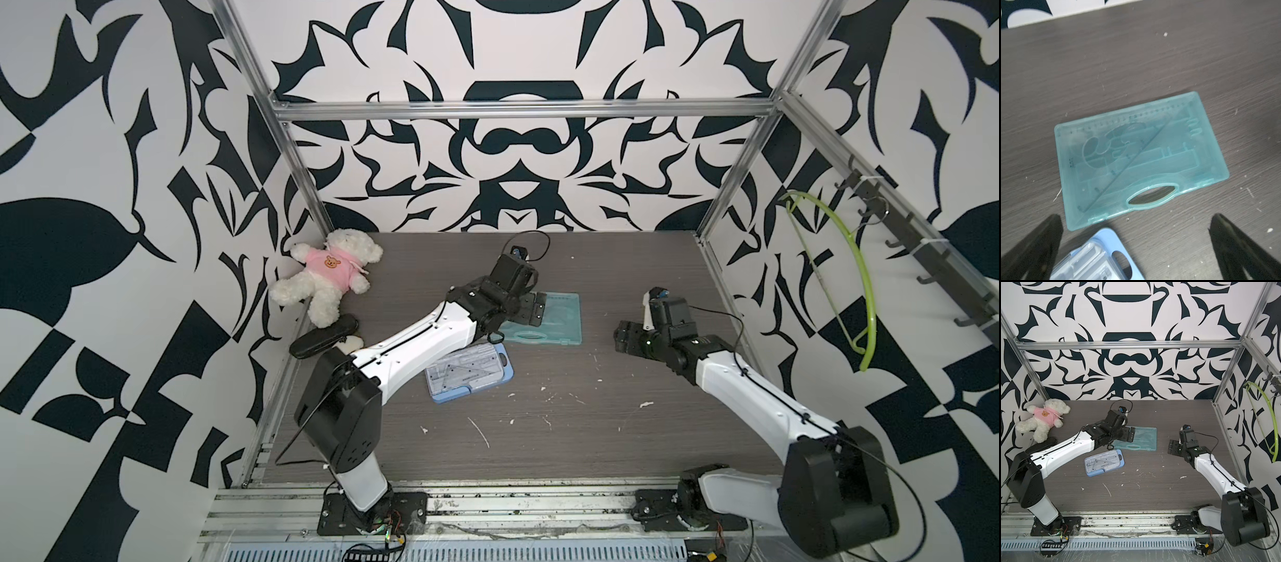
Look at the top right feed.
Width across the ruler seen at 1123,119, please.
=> It's about 16.6 centimetres across.
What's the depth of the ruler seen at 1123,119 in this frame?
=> About 28.5 centimetres from the camera.
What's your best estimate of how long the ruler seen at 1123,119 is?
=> Looks like 27.7 centimetres.
